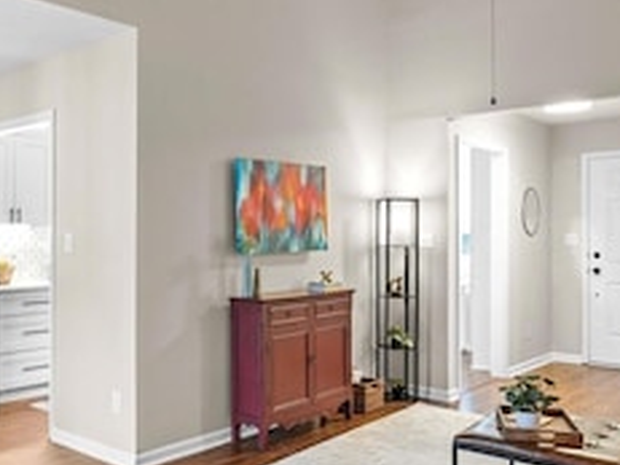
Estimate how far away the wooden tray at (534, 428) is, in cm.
312.3
